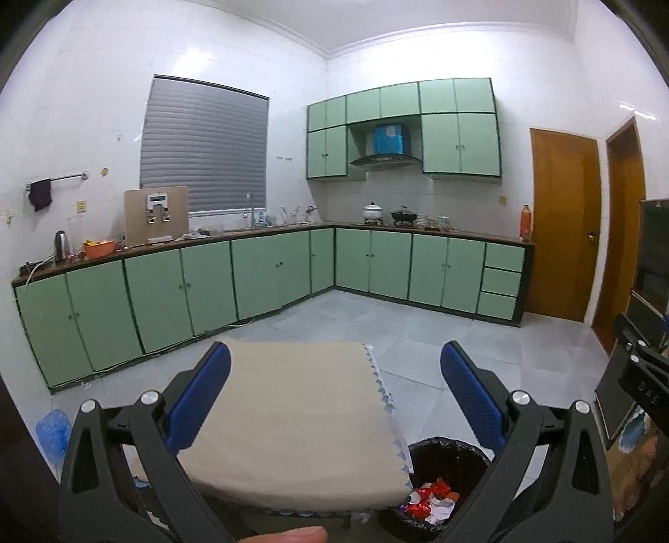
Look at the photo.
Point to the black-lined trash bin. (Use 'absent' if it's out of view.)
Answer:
(450, 457)
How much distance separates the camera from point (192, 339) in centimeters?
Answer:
Point (192, 339) appears at a camera distance of 171 cm.
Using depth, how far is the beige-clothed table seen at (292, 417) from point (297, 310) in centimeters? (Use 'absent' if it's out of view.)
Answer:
Between the beige-clothed table seen at (292, 417) and point (297, 310), the distance is 199 cm.
